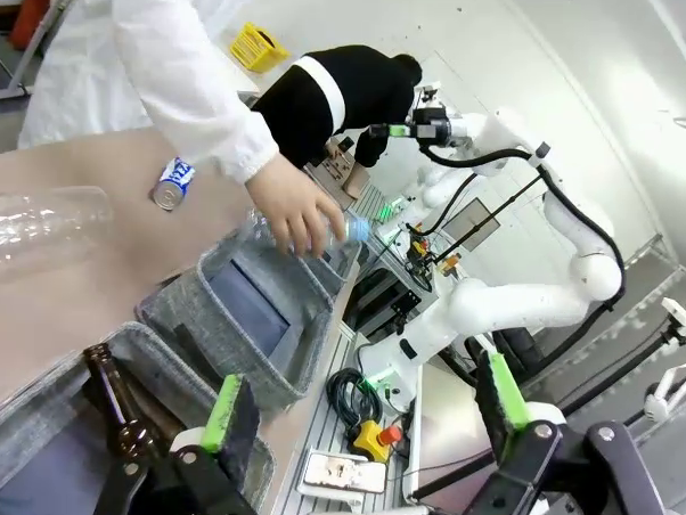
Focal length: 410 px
In this image, the depth of the point at (666, 166) is roughly 91.6 inches.
Along the camera's viewing axis, the point at (435, 399) is 47.3 inches out.
For the point at (78, 113) versus the point at (8, 154), closer to the camera is the point at (8, 154).
Seen from the camera, the point at (650, 286) lies at a depth of 115.0 inches.
By my estimate, the point at (120, 132) is 26.8 inches from the camera.
The distance between the lens and the point at (113, 375) is 12.3 inches.
distance from the point at (78, 113) to the point at (120, 132) is roughly 3.9 inches
